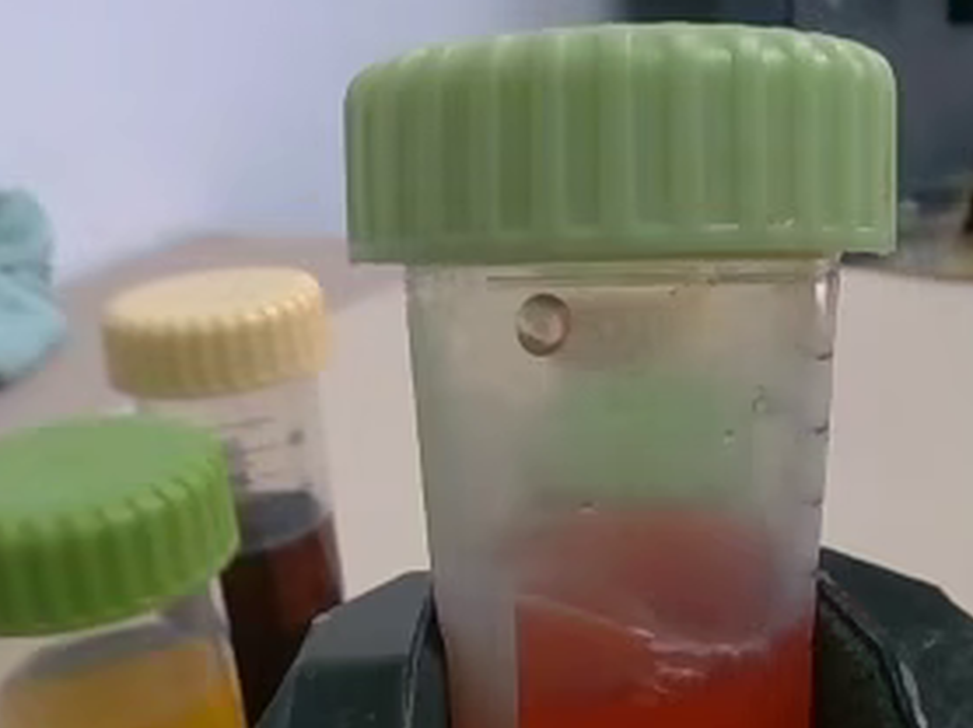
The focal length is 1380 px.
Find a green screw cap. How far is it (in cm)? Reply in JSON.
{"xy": [92, 519], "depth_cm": 13.7}
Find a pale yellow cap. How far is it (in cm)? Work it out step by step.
Pixel: (232, 327)
Opposite edges: (103, 345), (325, 320)
Size in pixels = √((325 − 103)² + (345 − 320)²) = 223 px
True size ≈ 3.3 cm
Depth = focal length × true size / size in pixels = 1380 × 3.3 / 223 = 20.4 cm
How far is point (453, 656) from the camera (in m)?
0.086
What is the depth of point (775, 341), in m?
0.078
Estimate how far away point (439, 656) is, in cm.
8.8
